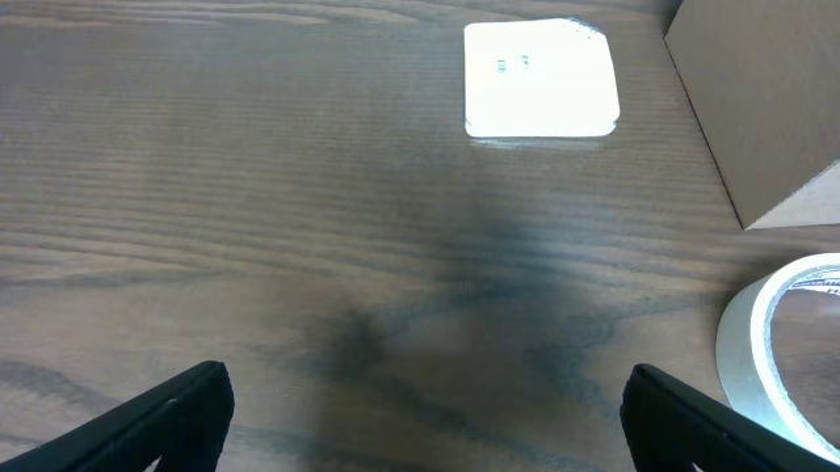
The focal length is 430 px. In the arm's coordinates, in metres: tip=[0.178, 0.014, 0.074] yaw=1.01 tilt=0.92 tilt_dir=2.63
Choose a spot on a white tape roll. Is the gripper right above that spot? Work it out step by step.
White tape roll: at (756, 393)
Going straight down, the gripper lands at: (432, 414)
Offset right in the picture ≈ 0.120 m
Offset up in the picture ≈ 0.006 m
Picture right, in the arm's axes = (cos(yaw), sin(yaw)) = (cos(1.01), sin(1.01)) = (0.532, 0.847)
Picture up, in the arm's axes = (-sin(yaw), cos(yaw)) = (-0.847, 0.532)
Move = offset right × picture right + offset up × picture up = 0.120 × (0.532, 0.847) + 0.006 × (-0.847, 0.532) = (0.059, 0.105) m
Goal = tip + move = (0.178, 0.014) + (0.059, 0.105) = (0.237, 0.119) m
Length of the move = √(0.059² + 0.105²) = 0.120 m
Lined up (within 0.02 m)? 0.120 ≥ 0.02, so no
